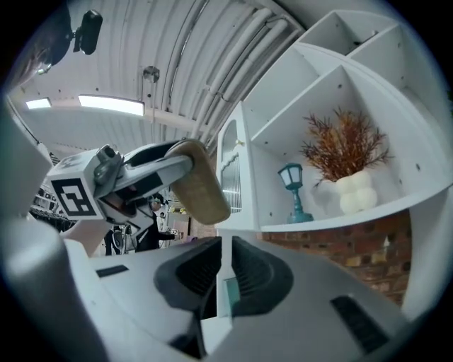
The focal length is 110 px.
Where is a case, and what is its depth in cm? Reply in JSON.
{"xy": [201, 187], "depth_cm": 16.4}
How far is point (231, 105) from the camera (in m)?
1.11
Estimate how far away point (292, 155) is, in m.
0.45
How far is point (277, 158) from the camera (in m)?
0.46
